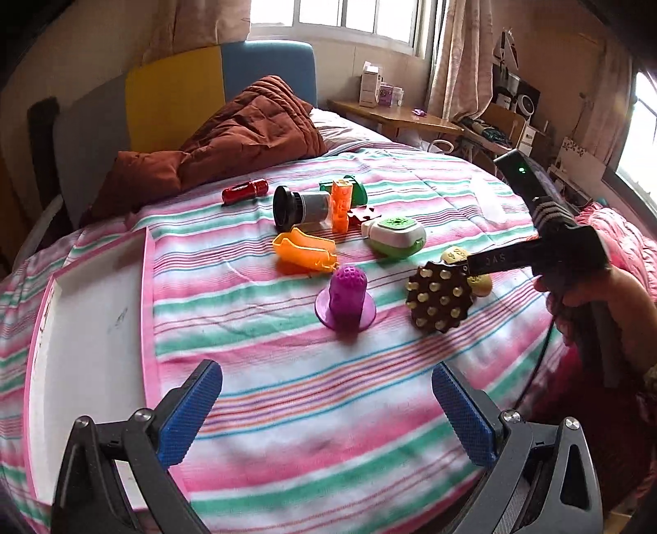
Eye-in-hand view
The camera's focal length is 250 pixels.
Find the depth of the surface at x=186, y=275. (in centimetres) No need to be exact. 24 cm
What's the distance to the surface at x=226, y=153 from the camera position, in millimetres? 373 mm
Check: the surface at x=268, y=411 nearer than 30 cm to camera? yes
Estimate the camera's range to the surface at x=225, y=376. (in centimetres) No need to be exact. 18 cm
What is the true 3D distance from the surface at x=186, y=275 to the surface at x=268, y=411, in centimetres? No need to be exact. 17 cm
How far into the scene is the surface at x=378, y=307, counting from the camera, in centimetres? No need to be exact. 24 cm
